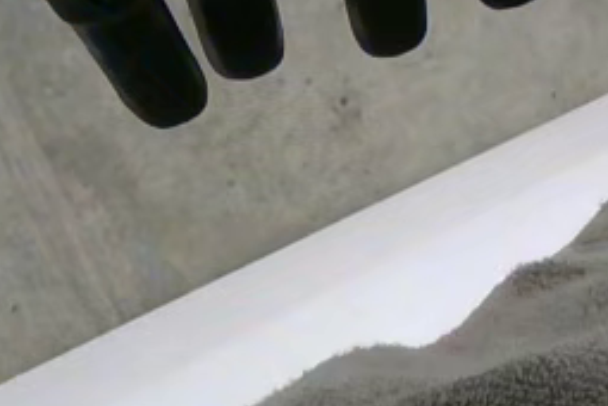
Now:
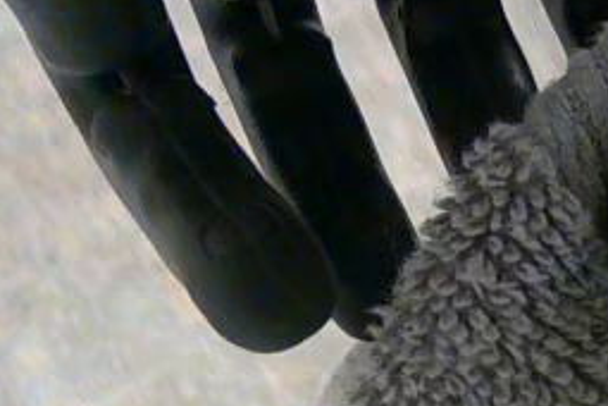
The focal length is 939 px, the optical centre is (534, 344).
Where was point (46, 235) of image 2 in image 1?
out of view
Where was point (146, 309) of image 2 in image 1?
out of view
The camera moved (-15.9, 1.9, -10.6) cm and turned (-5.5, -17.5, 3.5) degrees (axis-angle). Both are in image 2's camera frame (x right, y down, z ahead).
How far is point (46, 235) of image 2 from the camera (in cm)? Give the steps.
Same point in image 1: out of view, so can't triangulate
Depth by eye ~ 62.1 cm
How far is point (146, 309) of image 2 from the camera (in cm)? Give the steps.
Same point in image 1: out of view, so can't triangulate
Depth by eye ~ 65.1 cm
